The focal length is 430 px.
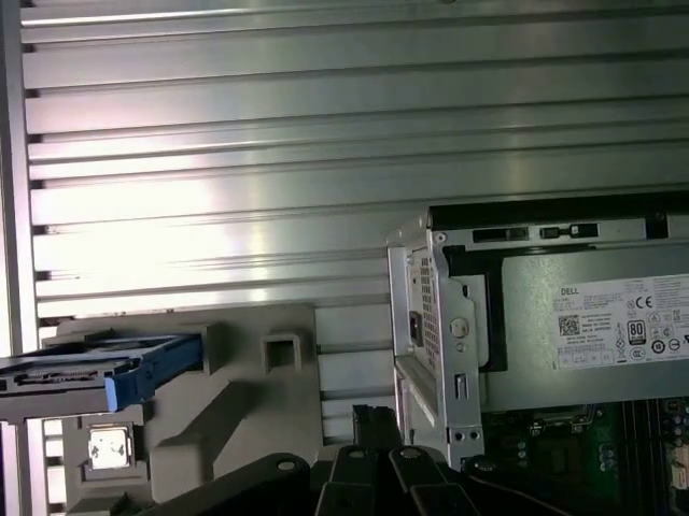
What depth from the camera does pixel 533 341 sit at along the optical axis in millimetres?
209

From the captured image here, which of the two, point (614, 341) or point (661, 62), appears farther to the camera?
point (661, 62)

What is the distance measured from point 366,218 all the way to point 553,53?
22.2cm

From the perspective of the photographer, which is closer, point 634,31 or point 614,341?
point 614,341

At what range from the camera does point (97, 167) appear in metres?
0.364

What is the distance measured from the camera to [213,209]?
365 mm

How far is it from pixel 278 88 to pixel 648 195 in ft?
0.945

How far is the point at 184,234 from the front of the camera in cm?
36.4

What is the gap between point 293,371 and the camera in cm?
35.9

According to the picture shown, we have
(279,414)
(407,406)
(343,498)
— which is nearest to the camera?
(343,498)

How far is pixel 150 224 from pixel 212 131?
9.6cm

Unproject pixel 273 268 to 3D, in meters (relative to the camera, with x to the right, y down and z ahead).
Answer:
(-0.060, 0.004, 0.365)

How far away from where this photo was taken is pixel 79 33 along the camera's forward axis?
1.200ft

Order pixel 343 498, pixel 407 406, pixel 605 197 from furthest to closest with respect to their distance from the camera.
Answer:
pixel 407 406 → pixel 605 197 → pixel 343 498

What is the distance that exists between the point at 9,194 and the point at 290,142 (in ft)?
0.807

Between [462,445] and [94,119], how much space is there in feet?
1.253

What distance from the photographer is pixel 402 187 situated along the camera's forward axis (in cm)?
36.8

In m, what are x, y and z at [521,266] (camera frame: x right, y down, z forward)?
(0.087, 0.001, 0.209)

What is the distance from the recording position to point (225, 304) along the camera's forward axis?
36.5cm

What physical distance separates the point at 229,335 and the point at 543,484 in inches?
11.76

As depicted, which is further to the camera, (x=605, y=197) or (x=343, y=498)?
(x=605, y=197)

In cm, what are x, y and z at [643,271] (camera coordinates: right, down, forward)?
(14.9, 0.4, 21.1)

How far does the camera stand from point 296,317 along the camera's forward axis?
361 millimetres
